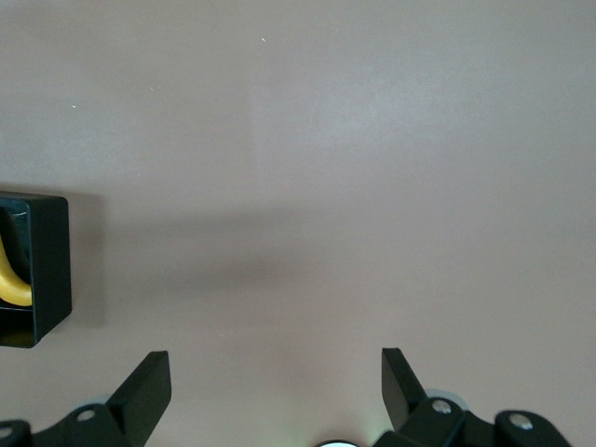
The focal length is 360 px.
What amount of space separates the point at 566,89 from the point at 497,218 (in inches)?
8.85

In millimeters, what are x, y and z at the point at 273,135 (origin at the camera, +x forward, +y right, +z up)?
(597, -45, 148)

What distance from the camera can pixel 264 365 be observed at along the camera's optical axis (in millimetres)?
678

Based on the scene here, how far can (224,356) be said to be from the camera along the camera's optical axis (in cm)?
67.8

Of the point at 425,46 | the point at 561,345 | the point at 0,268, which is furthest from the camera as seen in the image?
the point at 561,345

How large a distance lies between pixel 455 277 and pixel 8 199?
73.4 cm

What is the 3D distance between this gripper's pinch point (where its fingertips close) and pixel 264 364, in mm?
556

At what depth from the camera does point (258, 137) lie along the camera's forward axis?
598 mm

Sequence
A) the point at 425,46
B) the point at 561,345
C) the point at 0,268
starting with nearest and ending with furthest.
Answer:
1. the point at 425,46
2. the point at 0,268
3. the point at 561,345

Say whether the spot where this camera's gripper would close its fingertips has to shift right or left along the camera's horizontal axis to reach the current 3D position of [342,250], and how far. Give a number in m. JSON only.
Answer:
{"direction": "right", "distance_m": 0.084}

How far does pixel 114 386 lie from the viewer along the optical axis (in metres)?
0.700

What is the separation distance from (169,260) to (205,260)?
65 mm

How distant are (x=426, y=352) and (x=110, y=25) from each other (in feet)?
2.549

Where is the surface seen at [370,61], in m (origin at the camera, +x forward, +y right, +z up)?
(0.570, 0.111, 0.259)

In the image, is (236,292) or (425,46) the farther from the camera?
(236,292)

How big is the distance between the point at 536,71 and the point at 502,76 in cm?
5.3

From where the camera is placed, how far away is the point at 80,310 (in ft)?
2.202

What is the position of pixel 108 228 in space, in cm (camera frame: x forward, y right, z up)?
(63.8, -34.2, -0.6)

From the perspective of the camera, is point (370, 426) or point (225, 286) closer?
point (225, 286)

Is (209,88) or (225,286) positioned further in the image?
(225,286)

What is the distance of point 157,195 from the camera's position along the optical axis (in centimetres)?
62.3

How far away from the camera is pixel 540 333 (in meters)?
0.644

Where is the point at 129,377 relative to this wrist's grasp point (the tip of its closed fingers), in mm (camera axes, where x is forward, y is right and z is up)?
(-36, -50, 5)

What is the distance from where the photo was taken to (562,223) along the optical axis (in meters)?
0.605

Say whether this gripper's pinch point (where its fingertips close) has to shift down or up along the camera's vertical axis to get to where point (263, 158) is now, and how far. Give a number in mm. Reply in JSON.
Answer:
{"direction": "up", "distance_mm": 171}

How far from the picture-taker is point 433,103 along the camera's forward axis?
0.578 meters

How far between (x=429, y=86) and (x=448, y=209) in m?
0.203
